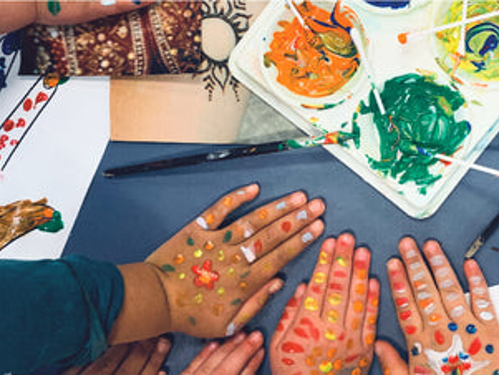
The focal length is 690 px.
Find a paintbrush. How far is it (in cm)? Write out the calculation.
Location: (229, 155)
Endpoints: (103, 175), (352, 135)
Size in pixels = sqrt((352 - 103)**2 + (175 - 135)**2) = 252 px
Real size ~ 19.0 cm
Depth = focal length * real size / size in pixels = 690 * 19.0 / 252 = 52.0 cm
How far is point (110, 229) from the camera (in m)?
0.561
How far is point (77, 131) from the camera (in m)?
0.550
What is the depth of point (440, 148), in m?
0.516
